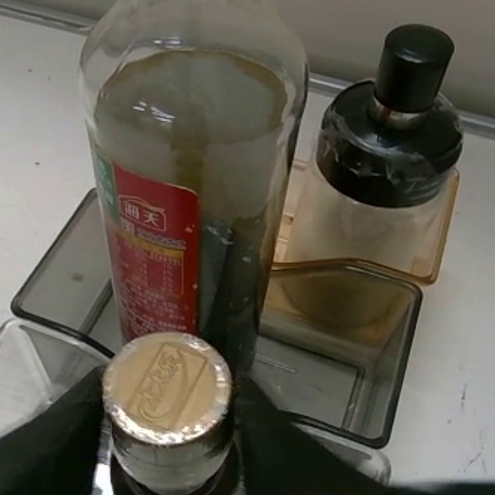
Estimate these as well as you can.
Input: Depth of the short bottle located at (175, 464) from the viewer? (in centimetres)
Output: 12.5 centimetres
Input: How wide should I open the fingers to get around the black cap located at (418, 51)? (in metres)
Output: 0.024 metres
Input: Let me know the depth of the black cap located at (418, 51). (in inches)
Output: 8.4 inches
